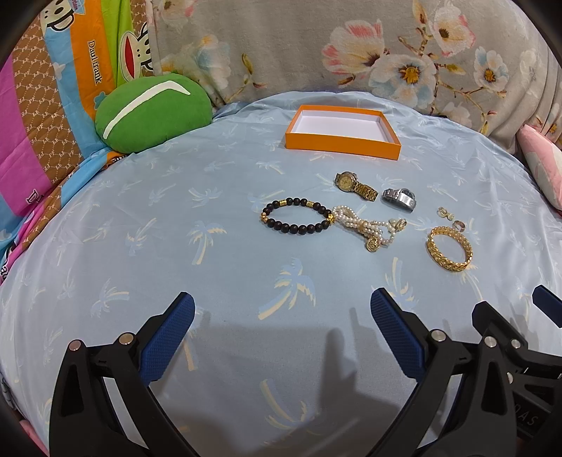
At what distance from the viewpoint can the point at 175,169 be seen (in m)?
0.333

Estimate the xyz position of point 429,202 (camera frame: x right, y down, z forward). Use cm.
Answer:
(19.6, -3.4, 23.5)

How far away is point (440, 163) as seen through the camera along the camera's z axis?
327 millimetres

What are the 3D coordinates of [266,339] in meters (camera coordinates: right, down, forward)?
(-0.010, 0.073, 0.128)

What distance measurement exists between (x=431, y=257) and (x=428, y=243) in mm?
17

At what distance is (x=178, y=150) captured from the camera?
402mm

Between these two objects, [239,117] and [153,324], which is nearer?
[153,324]

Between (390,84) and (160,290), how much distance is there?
69.9cm

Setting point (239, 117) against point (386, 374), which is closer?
point (386, 374)

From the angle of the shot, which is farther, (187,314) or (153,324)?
(187,314)

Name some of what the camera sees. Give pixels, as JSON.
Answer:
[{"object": "pearl bracelet", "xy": [364, 227]}, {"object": "black bead bracelet", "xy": [298, 216]}]

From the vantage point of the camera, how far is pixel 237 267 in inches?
6.89

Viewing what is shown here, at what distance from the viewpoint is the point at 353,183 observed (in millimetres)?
248

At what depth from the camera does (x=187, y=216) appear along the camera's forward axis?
23.1cm

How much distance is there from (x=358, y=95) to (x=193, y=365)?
0.611 metres

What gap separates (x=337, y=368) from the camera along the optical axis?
0.361ft

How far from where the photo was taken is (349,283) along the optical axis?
0.158m

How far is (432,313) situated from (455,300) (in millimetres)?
31
